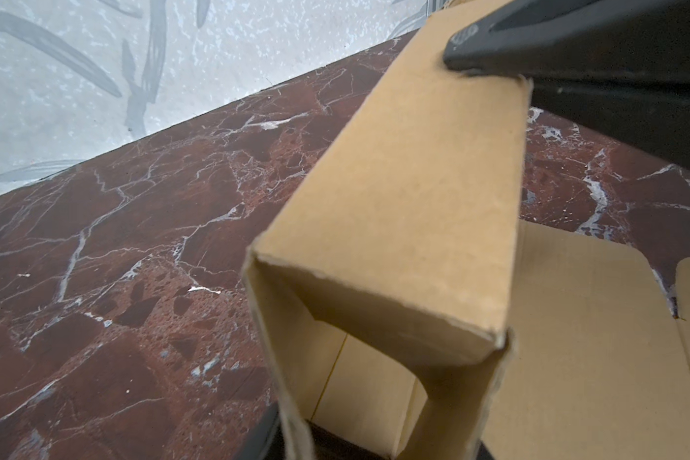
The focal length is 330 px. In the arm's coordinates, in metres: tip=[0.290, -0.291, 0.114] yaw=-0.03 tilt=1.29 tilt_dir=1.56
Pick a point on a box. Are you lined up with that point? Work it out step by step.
Box: at (653, 422)
Where the gripper would land if it went straight down: (362, 423)
Offset right in the image ≈ 0.152 m
Offset up in the image ≈ 0.030 m
Image right, in the arm's axes = (cos(yaw), sin(yaw)) = (cos(-0.03), sin(-0.03)) = (1.000, -0.030)
Image up, in the arm's axes = (-sin(yaw), cos(yaw)) = (0.030, 1.000)
Move = offset right × image right + offset up × image up = 0.152 × (1.000, -0.030) + 0.030 × (0.030, 1.000) = (0.153, 0.025) m
New position = tip + move = (0.290, -0.291) + (0.153, 0.025) = (0.443, -0.266) m
Distance to move = √(0.153² + 0.025²) = 0.155 m
Lined up (within 0.02 m)? 0.155 ≥ 0.02, so no
